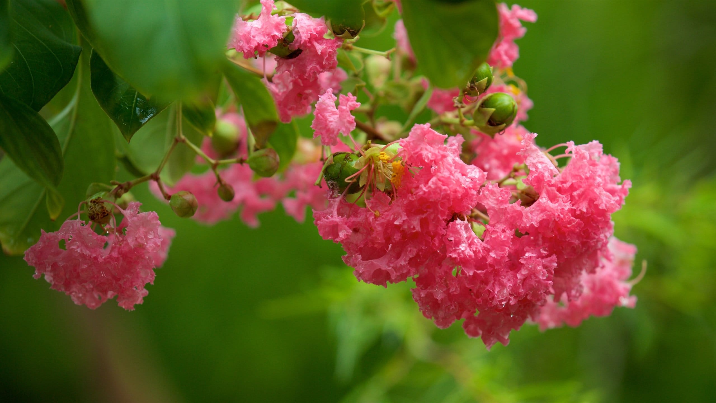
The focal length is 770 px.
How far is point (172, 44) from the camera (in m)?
0.128
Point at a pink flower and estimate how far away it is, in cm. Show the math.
Location: (101, 261)
Edges: (35, 269), (168, 248)
Size in pixels = √((168 − 35)² + (269 − 248)²) = 135 px
Real size ≈ 3.3 cm
Distance = focal length × real size / size in pixels = 770 × 3.3 / 135 = 18.8 cm
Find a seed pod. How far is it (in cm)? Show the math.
Location: (495, 112)
Edges: (477, 128), (513, 97)
Size in pixels = √((513 − 477)² + (128 − 97)²) = 48 px
Real size ≈ 1.2 cm
Distance = focal length × real size / size in pixels = 770 × 1.2 / 48 = 19.2 cm
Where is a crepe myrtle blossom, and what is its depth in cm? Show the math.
Location: (485, 230)
Edges: (316, 211), (633, 249)
Size in pixels = √((633 − 316)² + (249 − 211)²) = 319 px
Real size ≈ 7.6 cm
Distance = focal length × real size / size in pixels = 770 × 7.6 / 319 = 18.3 cm
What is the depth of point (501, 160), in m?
0.217
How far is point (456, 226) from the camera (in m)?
0.175
